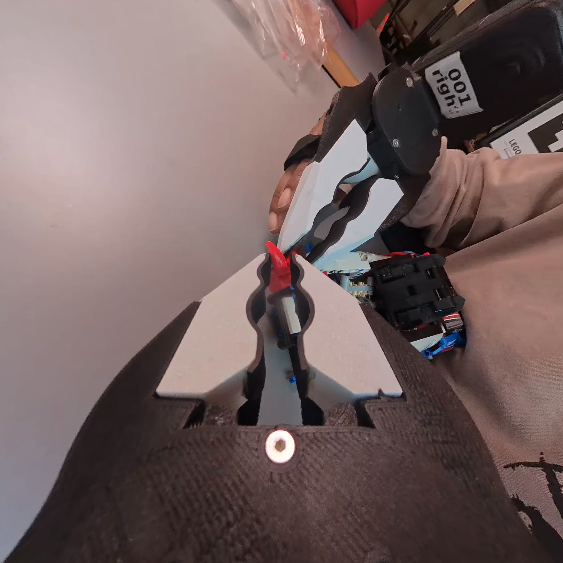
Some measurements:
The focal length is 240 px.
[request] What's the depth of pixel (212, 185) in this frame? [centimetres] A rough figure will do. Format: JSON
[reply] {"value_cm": 19}
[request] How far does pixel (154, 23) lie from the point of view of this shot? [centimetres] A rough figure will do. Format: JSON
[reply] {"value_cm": 22}
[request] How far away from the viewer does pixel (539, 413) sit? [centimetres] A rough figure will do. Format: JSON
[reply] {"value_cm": 20}
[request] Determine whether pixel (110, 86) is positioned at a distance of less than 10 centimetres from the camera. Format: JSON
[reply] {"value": false}
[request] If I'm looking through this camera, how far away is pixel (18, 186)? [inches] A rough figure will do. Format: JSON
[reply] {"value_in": 5}
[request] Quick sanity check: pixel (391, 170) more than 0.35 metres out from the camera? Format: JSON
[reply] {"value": false}
